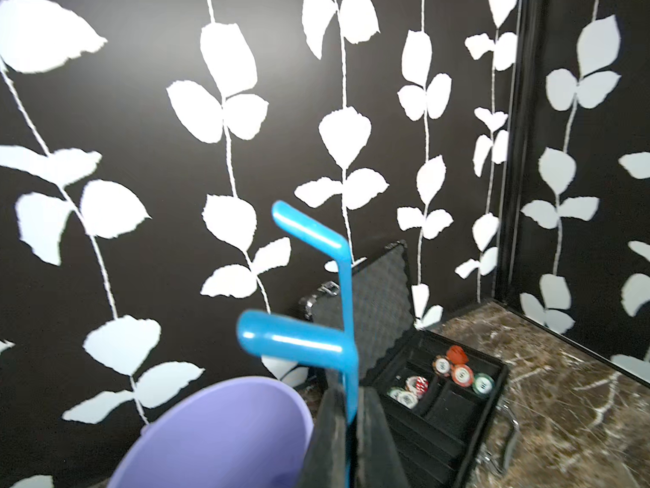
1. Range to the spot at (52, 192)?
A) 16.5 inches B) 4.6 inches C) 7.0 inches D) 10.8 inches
A)
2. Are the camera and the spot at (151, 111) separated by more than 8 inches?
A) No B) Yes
B)
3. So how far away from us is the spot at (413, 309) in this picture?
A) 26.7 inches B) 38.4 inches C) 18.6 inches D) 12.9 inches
A)
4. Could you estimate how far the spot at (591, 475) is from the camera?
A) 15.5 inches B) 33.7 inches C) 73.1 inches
A)
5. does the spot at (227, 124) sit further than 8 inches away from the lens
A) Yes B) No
A)
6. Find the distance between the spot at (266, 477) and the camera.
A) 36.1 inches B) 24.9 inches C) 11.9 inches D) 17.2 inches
D)
